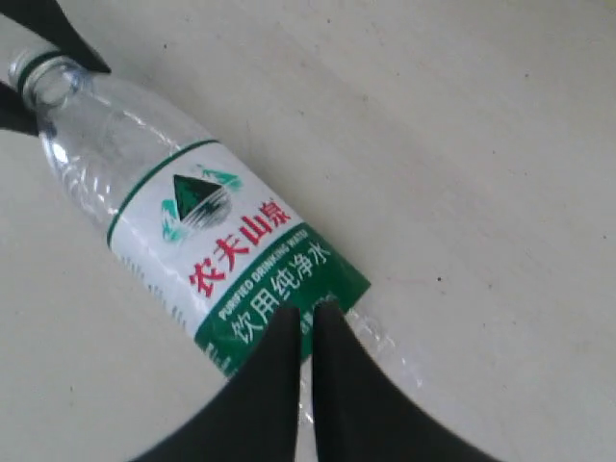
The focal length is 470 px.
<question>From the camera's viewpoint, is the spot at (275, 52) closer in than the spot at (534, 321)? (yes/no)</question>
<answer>No.</answer>
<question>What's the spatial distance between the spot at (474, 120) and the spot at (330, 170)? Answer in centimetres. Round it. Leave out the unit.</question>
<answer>7</answer>
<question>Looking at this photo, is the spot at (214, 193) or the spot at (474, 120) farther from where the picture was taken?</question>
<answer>spot at (474, 120)</answer>
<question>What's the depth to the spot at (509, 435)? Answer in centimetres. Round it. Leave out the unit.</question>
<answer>20</answer>
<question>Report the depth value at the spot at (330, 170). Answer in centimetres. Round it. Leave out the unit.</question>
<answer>22</answer>
